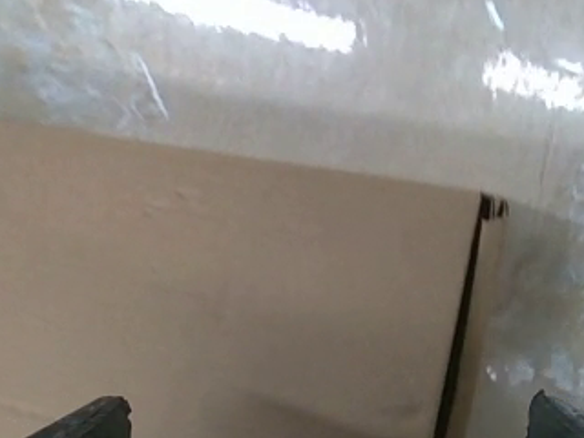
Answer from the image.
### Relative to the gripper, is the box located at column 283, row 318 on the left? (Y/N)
Y.

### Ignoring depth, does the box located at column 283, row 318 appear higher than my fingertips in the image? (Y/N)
Y.

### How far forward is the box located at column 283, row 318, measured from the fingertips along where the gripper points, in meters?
Approximately 0.032 meters.

